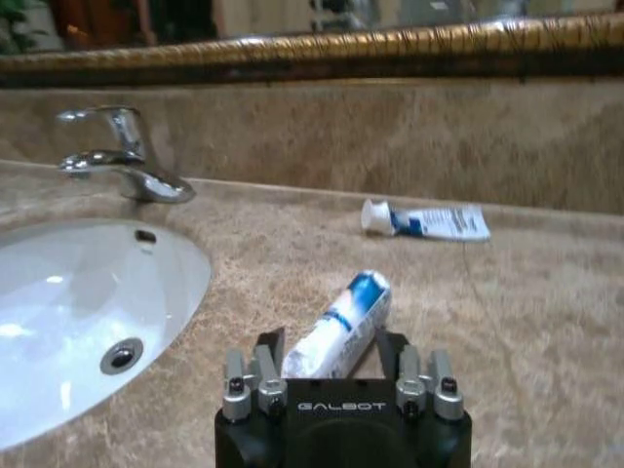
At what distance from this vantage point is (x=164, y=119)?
0.58m

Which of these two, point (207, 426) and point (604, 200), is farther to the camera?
point (604, 200)

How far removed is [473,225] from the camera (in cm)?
39.5

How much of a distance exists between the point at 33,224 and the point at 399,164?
0.64 metres

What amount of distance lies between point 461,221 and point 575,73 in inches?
6.94

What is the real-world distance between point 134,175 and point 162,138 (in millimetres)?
104

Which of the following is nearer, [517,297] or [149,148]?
[517,297]

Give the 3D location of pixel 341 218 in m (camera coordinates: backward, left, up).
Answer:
(-0.449, -0.040, 0.024)

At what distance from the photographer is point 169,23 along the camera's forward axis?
130.9 centimetres

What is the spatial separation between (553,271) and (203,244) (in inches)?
16.38

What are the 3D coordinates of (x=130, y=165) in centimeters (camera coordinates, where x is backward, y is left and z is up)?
(-49.1, 28.6, 8.9)

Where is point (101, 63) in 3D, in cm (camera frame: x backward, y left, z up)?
(-58.9, 39.8, 25.1)

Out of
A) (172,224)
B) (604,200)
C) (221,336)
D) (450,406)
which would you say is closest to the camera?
(450,406)

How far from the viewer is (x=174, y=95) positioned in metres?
0.56

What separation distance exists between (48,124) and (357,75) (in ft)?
2.43

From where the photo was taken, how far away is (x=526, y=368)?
245 mm

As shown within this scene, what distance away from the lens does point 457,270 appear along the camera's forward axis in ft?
1.12

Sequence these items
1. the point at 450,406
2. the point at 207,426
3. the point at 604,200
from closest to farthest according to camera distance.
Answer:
1. the point at 450,406
2. the point at 207,426
3. the point at 604,200

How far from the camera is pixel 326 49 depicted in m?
0.44

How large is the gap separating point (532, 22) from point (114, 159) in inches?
22.65

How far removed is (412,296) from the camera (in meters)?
0.32

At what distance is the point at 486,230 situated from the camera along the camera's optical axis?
0.39 metres

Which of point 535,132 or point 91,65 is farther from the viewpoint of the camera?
point 91,65
